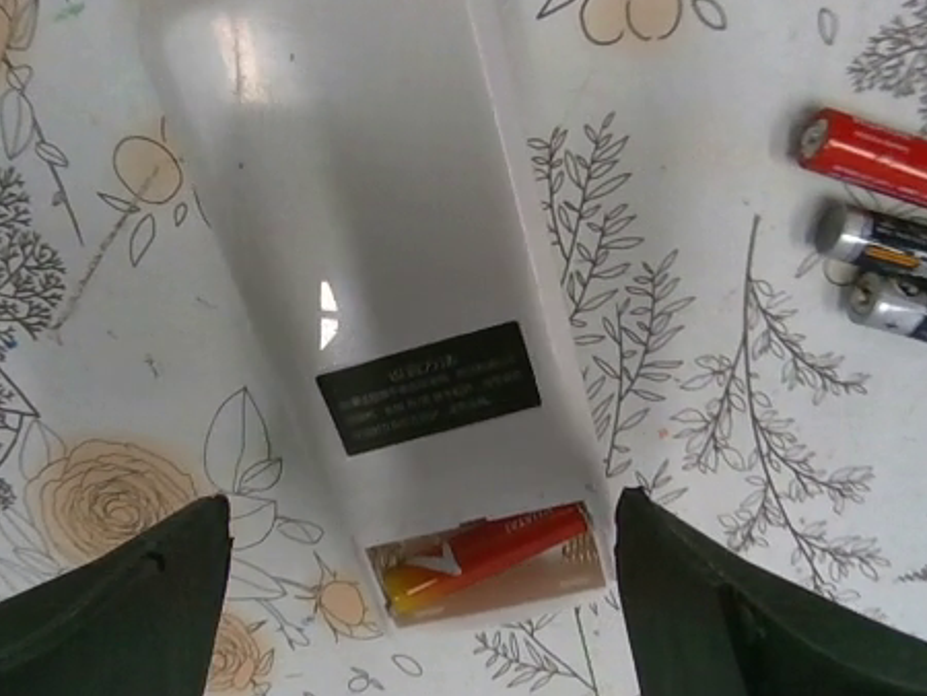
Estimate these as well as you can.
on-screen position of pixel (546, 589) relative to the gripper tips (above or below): below
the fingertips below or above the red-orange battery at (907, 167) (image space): below
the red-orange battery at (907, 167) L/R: right
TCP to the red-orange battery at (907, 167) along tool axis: 3.3 centimeters
